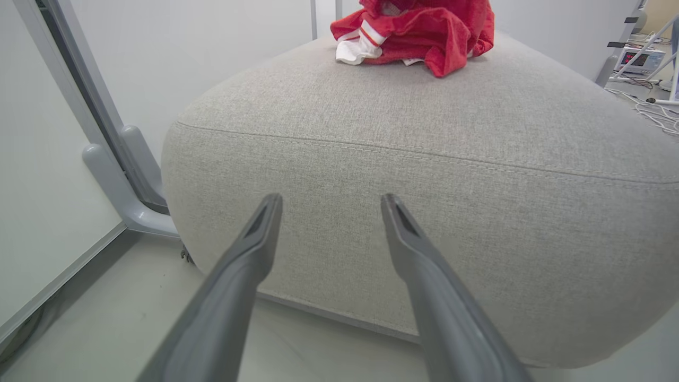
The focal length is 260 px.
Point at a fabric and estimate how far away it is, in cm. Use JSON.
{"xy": [437, 31], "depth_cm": 26.3}
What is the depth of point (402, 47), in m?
0.294
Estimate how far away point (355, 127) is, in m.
0.227
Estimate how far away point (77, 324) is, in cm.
41.1
